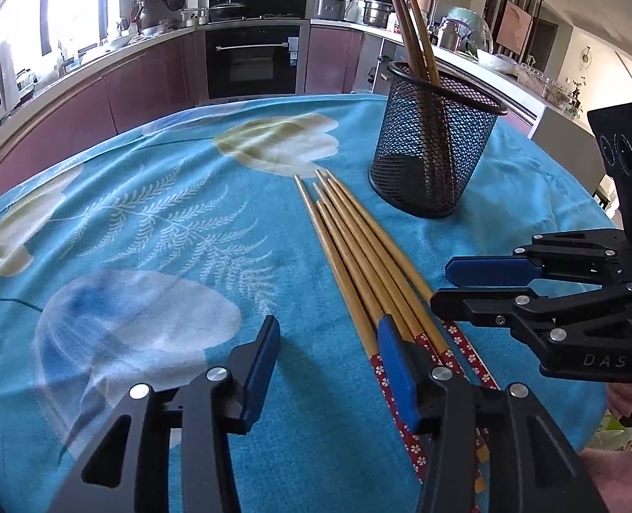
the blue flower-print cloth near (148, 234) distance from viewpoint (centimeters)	16.0
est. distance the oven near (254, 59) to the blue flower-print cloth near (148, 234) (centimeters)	223.9
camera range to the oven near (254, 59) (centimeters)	171.1
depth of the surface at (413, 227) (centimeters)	18.4
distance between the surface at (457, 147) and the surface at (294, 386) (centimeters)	16.8
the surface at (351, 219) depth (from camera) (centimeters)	17.9
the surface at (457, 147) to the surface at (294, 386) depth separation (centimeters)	3.5
